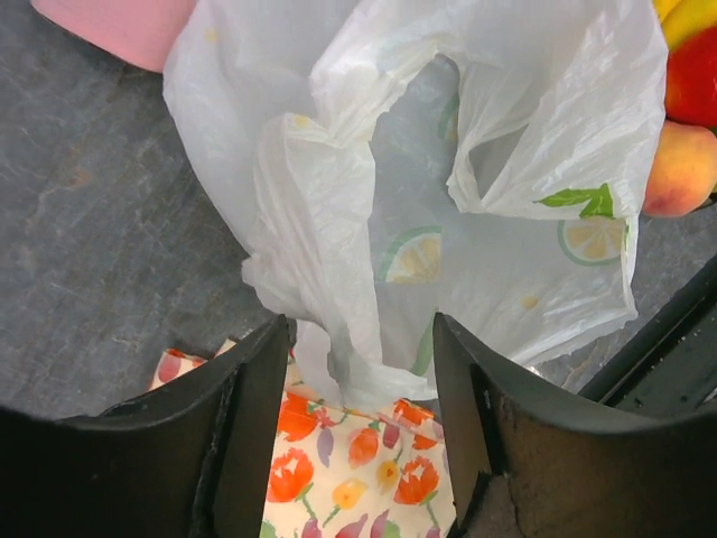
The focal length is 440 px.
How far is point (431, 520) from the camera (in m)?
0.361
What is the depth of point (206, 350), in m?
0.368
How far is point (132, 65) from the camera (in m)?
0.366
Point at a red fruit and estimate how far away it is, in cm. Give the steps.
Pixel: (690, 98)
Edge pixels: (691, 38), (691, 123)
Span in the image = 123 - 38 = 85 px
Physical span ≈ 6.4 cm
Depth = focal length * physical span / span in the image = 440 * 6.4 / 85 = 33.1 cm
